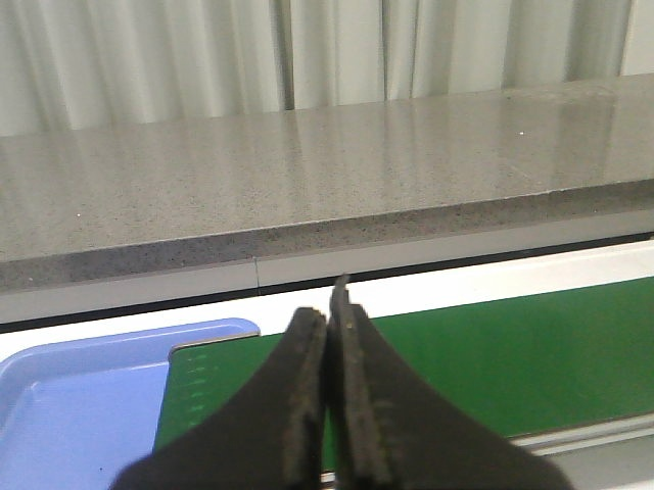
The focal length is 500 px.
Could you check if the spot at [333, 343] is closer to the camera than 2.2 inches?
No
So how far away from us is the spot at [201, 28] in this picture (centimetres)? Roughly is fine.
Roughly 109 centimetres
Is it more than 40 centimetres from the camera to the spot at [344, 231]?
Yes
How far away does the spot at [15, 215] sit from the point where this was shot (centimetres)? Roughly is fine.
Roughly 68 centimetres
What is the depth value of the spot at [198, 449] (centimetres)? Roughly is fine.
Roughly 6 centimetres
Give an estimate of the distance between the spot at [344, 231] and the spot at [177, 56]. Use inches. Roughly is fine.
Roughly 29 inches
